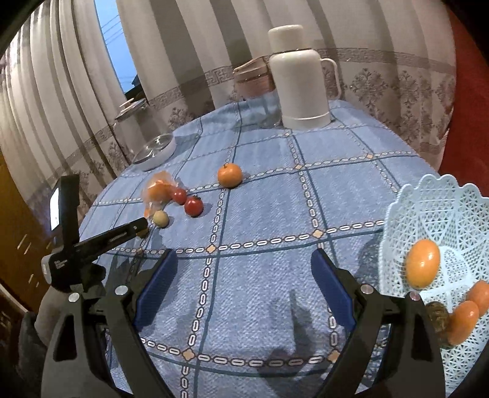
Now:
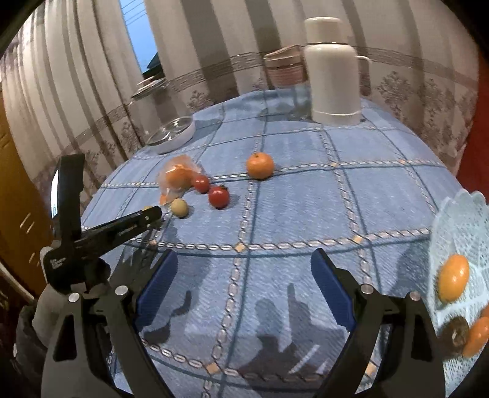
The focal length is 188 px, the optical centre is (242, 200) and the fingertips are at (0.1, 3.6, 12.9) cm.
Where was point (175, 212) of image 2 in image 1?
[157, 223]
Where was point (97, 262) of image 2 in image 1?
[92, 266]
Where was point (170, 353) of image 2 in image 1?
[154, 343]
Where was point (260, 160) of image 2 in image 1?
[229, 170]
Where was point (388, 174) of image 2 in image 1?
[354, 170]
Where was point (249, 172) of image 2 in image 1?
[220, 182]
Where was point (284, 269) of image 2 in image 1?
[248, 265]
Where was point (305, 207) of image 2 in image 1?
[270, 209]
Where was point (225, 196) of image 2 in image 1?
[199, 205]
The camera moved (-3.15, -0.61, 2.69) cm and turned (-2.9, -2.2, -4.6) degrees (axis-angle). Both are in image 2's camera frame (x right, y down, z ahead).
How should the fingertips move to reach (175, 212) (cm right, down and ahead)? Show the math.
In image 1: (157, 223)
Lens distortion: too large to triangulate
Depth ~ 25.7 cm
Right of the camera ~ -9.4 cm
Down from the camera ~ 1.6 cm
Offset = (right, down, depth) - fingertips = (-9.4, 1.6, 25.7) - (0.1, 3.6, 12.9) = (-9.5, -2.0, 12.8) cm
Would the fingertips close on that exact spot? no
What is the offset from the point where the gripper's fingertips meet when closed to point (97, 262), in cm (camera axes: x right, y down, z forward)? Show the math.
In image 1: (92, 266)
Lens distortion: too large to triangulate
Depth ~ 13.1 cm
Right of the camera ~ -13.6 cm
Down from the camera ~ 5.8 cm
Offset = (right, down, depth) - fingertips = (-13.6, 5.8, 13.1) - (0.1, 3.6, 12.9) = (-13.7, 2.2, 0.2) cm
Would the fingertips close on that exact spot? no
